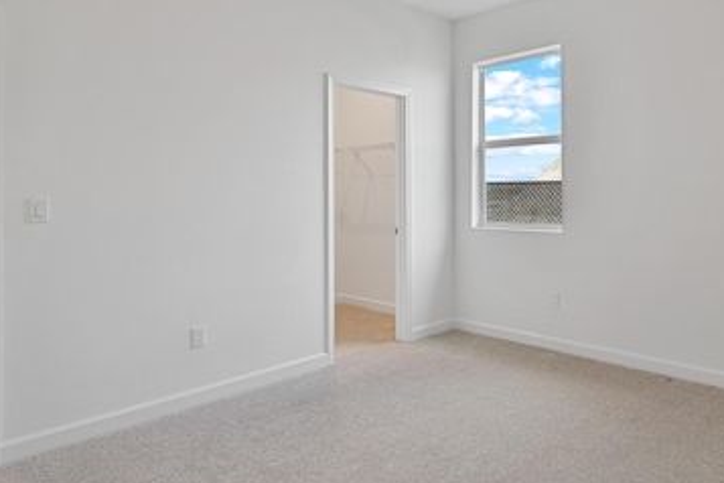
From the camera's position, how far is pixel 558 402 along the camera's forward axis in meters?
3.34

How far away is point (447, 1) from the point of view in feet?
14.5

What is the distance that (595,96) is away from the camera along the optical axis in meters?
3.94

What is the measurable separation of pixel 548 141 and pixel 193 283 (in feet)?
8.95

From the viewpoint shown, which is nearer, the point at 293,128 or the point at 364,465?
the point at 364,465

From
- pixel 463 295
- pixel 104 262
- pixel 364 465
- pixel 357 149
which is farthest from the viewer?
pixel 357 149

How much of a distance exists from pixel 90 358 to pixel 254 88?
1.77 meters

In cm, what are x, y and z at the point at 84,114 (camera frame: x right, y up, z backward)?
(-137, 66, -313)

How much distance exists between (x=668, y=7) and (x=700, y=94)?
630 mm

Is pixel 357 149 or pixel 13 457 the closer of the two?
pixel 13 457

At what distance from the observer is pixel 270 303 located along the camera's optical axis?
3962mm

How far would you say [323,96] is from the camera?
13.5ft

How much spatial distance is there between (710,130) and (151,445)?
11.8ft

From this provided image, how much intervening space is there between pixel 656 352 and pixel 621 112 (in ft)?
5.39

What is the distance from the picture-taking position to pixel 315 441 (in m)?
3.03

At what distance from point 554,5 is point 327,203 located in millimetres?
2276

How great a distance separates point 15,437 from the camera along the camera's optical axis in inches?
119

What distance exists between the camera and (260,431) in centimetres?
321

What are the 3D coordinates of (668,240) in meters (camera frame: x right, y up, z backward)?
(2.02, 0.01, -3.62)

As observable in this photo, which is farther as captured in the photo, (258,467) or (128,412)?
(128,412)

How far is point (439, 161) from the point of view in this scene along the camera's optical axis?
4.94 metres

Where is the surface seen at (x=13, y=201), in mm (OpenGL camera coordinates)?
(-1582, 203, -2957)

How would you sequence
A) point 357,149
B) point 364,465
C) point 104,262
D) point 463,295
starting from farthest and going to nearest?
point 357,149 > point 463,295 > point 104,262 > point 364,465
